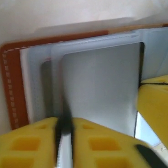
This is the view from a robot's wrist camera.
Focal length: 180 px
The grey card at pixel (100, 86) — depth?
101 mm.
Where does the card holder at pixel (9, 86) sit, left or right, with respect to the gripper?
Left.
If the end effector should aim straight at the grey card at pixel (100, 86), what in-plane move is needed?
Right: 20 mm and up: 14 mm.
